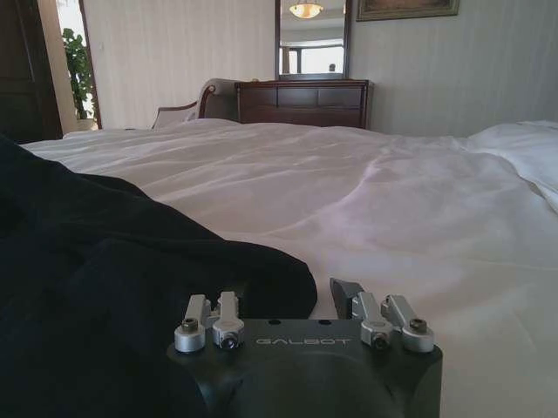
| the spot at 90,36 range from camera | 3.927 m |
| lens-to-spot at 327,164 distance | 0.641 m |
| which nearer the spot at 16,367 vs the spot at 280,165 | the spot at 16,367 |
